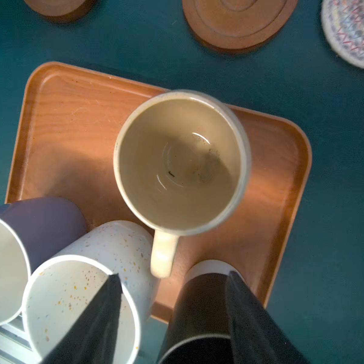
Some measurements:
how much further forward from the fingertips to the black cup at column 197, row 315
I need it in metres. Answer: Close to 0.017 metres.
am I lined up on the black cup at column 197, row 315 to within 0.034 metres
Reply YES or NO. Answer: NO
